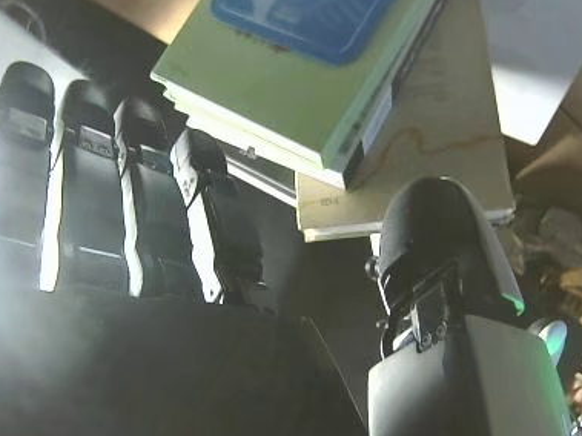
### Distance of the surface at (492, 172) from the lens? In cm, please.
42.5 cm

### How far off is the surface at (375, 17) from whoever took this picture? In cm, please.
44.0 cm

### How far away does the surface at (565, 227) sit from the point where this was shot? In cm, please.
241.2 cm

